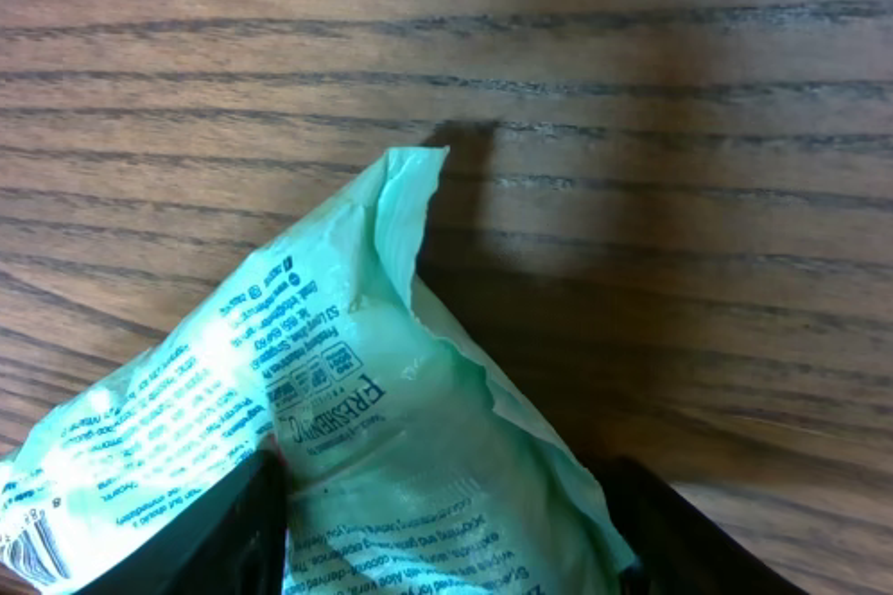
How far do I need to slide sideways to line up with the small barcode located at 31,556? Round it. Maybe 3 in to the left.
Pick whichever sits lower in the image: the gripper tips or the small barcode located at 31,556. The small barcode located at 31,556 is lower in the image.
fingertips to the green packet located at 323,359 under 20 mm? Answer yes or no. No.
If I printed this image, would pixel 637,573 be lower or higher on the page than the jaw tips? Pixel 637,573 is lower in the image.
